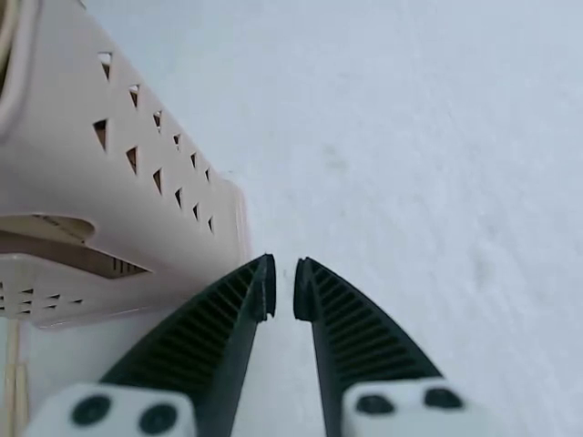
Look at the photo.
Q: Determine whether the spot at [29, 242] is positioned at a distance of less than 80 millimetres from the camera. (Y/N)
A: N
Q: how far between the spot at [531, 263] and the spot at [404, 356]
Tell me briefly.
A: About 145 millimetres apart.
Q: depth from camera for the spot at [404, 356]
Answer in a sentence.
A: I'd estimate 91 millimetres.
